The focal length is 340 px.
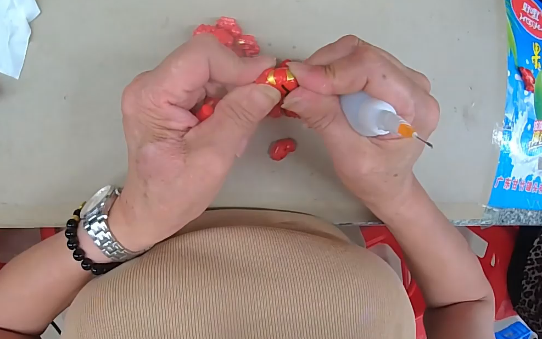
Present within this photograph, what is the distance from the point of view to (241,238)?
0.218 meters

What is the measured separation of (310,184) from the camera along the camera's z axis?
29.3 centimetres

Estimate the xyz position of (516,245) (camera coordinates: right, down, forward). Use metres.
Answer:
(0.715, 0.179, 0.764)

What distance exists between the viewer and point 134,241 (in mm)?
182

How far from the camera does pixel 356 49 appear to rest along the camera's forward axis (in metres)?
0.157

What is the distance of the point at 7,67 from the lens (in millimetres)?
195

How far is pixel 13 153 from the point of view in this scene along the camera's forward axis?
21.4 centimetres

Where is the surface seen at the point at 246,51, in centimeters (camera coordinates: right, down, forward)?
(-1.6, -8.9, 24.2)

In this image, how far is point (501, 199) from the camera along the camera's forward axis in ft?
1.172

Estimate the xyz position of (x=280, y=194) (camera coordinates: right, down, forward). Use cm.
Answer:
(0.8, 2.1, 28.3)

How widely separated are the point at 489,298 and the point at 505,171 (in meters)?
0.154

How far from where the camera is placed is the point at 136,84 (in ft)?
0.486

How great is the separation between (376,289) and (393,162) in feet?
0.279

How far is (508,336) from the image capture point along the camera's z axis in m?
1.526

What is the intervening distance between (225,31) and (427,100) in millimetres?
148

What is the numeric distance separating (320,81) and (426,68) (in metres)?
0.185

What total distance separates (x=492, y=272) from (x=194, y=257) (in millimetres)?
1053
